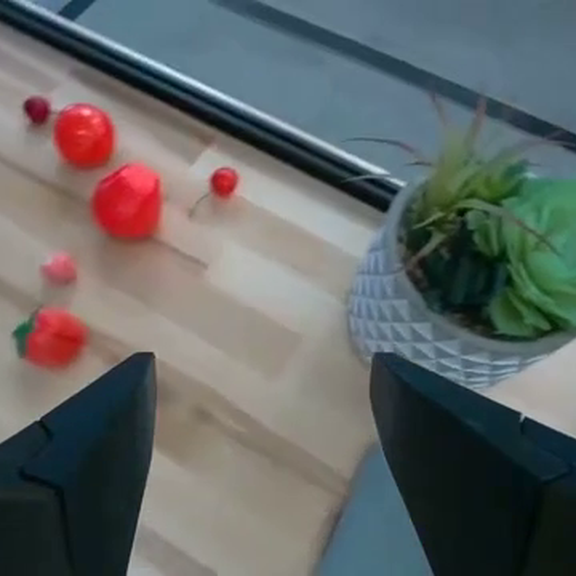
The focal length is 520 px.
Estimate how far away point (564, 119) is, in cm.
162.2
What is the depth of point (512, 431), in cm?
7.0
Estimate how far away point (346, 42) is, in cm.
174.3
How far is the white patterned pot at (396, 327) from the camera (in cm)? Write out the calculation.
Real size ~ 11.1 cm
Edge pixels: (368, 251), (500, 378)
Size in the image = sqrt((500 - 368)**2 + (378 - 251)**2) = 183 px
Depth = focal length * real size / size in the image = 520 * 11.1 / 183 = 31.5 cm
